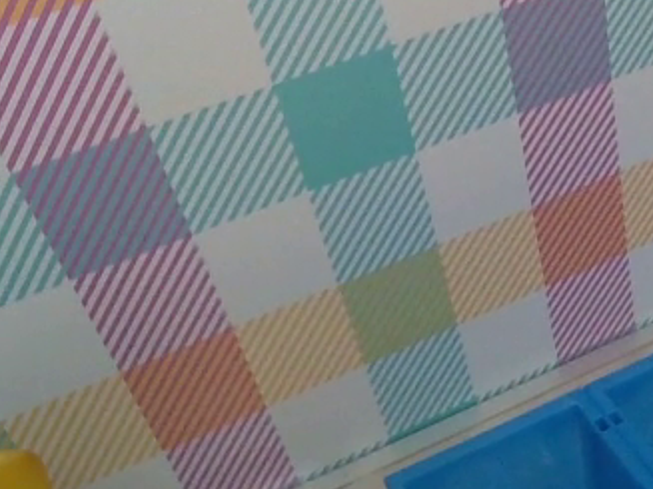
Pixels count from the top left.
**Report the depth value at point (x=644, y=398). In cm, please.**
The z-distance from the camera to point (x=644, y=398) is 55 centimeters.

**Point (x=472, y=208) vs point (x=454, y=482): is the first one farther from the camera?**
yes

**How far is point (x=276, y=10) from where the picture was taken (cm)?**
In this image, the depth of point (x=276, y=10) is roughly 52 centimeters.

